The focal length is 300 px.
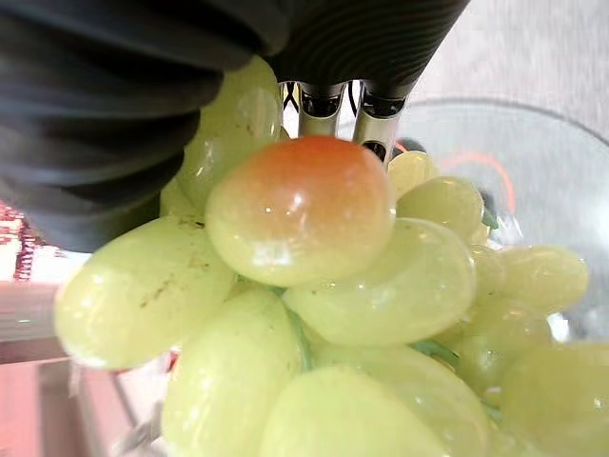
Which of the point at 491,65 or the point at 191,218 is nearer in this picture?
the point at 191,218

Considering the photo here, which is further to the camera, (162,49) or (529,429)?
(529,429)

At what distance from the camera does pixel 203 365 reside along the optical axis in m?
0.07

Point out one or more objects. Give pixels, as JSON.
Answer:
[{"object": "grapes", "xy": [314, 287]}]

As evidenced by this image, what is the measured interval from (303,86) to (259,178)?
0.200ft

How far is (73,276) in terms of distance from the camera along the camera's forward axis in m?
0.06

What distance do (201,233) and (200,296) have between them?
0.57 inches

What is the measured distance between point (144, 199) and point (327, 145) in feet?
0.13

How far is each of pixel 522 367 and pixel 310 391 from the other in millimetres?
53

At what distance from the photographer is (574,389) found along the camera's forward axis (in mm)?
62

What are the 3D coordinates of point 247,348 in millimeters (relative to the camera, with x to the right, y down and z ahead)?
(-9, 23, 66)

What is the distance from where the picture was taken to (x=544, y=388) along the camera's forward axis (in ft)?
0.22

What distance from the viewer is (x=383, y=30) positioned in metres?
0.07

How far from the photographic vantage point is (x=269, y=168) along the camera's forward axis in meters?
0.06

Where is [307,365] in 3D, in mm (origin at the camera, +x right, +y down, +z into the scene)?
(4, 30, 74)

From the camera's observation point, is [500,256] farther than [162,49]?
Yes

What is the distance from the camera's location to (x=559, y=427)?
0.203 ft

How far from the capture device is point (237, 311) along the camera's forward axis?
72mm
